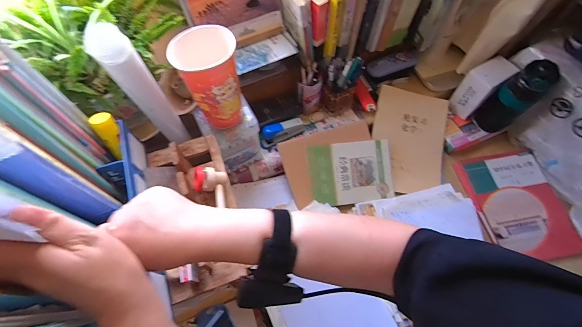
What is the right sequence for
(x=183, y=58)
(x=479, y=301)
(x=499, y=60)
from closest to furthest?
(x=479, y=301) < (x=183, y=58) < (x=499, y=60)

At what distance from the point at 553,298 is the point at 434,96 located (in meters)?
0.740

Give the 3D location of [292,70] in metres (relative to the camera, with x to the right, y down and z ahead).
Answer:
(0.003, -0.262, 0.844)

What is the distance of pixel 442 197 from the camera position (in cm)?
73.2

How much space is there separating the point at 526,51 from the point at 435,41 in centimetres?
21.6

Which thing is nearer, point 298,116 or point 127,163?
point 127,163

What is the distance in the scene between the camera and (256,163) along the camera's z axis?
2.556 ft

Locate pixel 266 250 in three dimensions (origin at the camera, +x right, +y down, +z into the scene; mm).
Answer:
(-25, 88, 299)

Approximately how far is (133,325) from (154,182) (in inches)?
11.95

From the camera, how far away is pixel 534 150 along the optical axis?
83.1cm

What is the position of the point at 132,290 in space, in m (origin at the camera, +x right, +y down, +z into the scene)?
(-0.133, 0.106, 0.248)

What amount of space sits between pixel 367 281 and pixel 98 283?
249mm

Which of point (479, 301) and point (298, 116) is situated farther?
point (298, 116)

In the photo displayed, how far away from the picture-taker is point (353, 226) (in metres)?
0.313

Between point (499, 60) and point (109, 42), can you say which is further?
point (499, 60)

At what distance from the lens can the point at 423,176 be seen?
830 millimetres

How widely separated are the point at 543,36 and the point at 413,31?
1.018 feet

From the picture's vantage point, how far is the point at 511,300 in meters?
0.243

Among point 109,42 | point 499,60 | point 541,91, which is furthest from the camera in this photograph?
point 499,60

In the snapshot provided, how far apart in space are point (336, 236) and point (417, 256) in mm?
80

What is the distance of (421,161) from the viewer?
84.2cm

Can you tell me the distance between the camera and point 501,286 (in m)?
0.249

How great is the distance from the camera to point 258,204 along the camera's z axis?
0.775m
